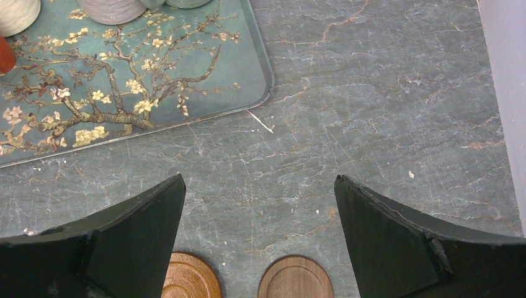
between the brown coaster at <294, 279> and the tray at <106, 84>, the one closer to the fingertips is the brown coaster.
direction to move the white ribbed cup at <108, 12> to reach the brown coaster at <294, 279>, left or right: right
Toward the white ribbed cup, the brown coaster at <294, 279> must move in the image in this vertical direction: up.
